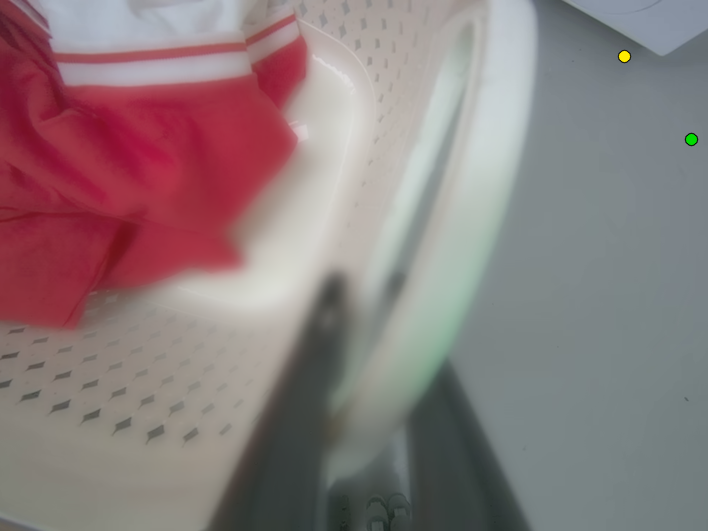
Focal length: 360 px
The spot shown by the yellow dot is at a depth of 41.1 cm.
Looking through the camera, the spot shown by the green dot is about 41.5 cm away.
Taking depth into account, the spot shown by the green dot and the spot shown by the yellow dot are 12.9 cm apart.
